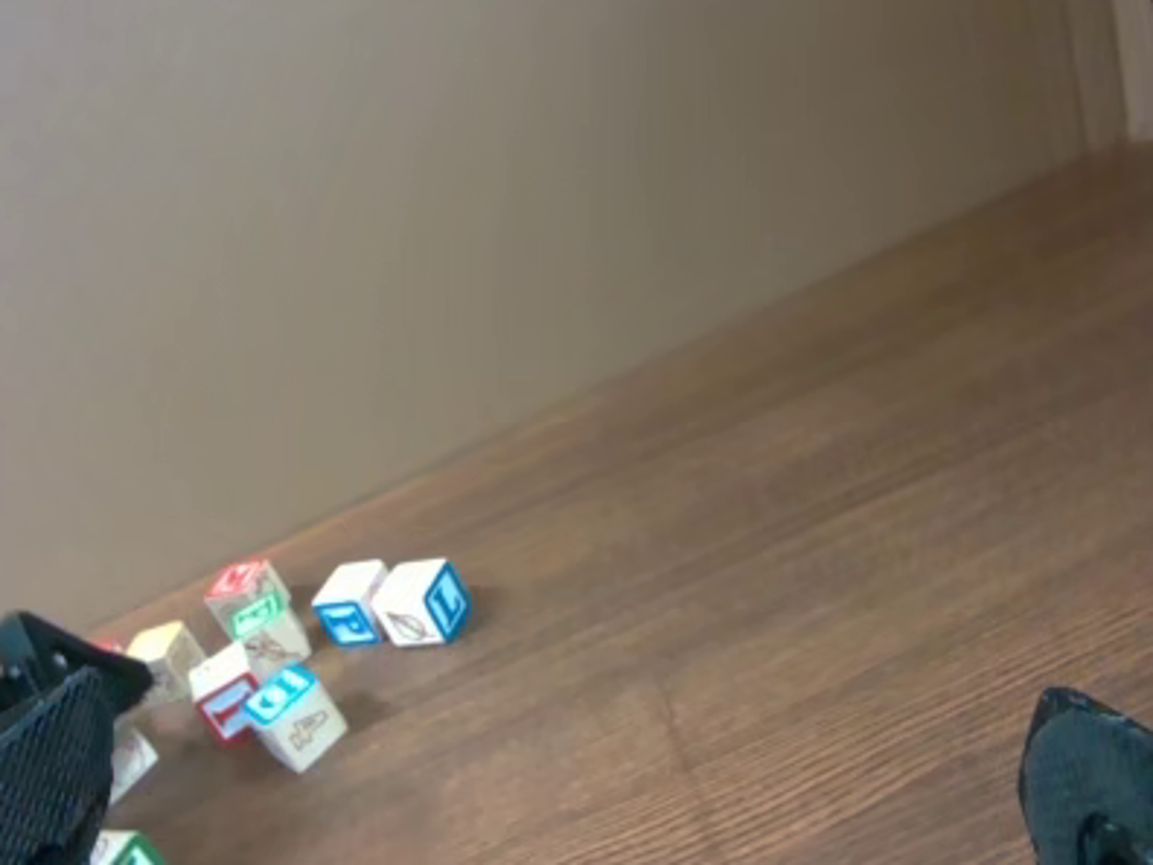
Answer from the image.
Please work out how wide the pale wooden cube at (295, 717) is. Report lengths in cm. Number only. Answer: 4.1
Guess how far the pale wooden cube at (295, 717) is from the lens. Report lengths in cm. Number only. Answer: 41.0
